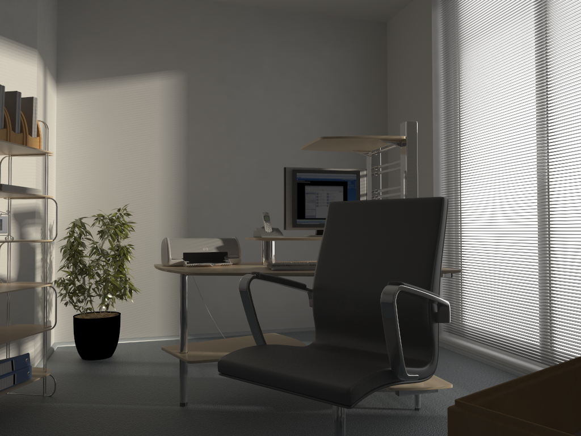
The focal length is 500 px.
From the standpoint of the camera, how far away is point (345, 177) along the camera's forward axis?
10.1ft

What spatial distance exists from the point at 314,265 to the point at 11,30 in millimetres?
2398

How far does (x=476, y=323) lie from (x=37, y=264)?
3247mm

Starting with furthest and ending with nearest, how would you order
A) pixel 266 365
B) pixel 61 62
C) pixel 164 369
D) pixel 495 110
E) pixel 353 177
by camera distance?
pixel 61 62
pixel 495 110
pixel 164 369
pixel 353 177
pixel 266 365

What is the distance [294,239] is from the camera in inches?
112

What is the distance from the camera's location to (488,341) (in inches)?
143

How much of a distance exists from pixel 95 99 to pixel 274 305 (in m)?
2.36

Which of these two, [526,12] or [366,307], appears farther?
[526,12]

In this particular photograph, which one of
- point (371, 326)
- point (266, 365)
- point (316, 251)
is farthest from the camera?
point (316, 251)

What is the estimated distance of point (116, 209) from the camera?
4229 millimetres

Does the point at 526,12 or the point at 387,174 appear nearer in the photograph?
the point at 526,12

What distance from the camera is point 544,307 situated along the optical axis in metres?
3.13

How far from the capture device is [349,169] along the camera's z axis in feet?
10.1

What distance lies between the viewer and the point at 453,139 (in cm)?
408

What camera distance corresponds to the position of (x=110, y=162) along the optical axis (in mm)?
4225

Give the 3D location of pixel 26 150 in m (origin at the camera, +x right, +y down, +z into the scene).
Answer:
(-1.43, -0.37, 2.73)

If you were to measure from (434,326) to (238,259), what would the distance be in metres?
1.50

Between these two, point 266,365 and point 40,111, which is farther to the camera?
point 40,111

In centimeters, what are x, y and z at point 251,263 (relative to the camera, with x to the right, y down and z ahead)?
(-24, 27, 302)

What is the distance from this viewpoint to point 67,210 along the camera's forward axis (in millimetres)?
4122

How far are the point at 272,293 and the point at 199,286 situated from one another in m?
0.66

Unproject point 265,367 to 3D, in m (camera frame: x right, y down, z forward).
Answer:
(-0.07, 0.43, 1.45)

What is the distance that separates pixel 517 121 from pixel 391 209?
2.16 meters
